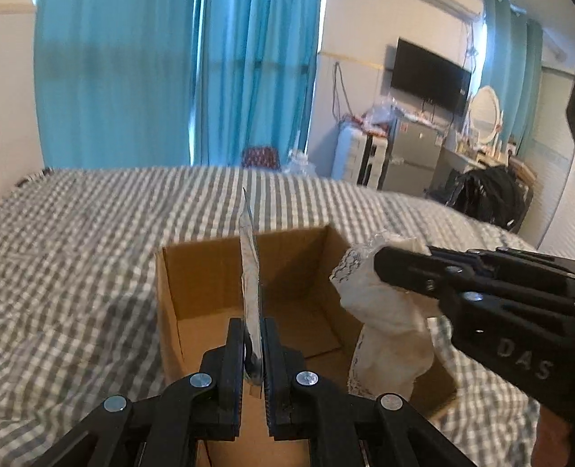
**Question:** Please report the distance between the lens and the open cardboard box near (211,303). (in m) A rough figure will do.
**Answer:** About 0.3 meters from the camera.

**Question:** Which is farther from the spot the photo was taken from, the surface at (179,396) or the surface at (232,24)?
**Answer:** The surface at (232,24) is deeper.

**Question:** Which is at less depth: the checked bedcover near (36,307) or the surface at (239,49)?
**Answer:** The checked bedcover near (36,307) is in front.

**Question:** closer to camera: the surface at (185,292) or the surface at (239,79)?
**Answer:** The surface at (185,292) is nearer the lens.

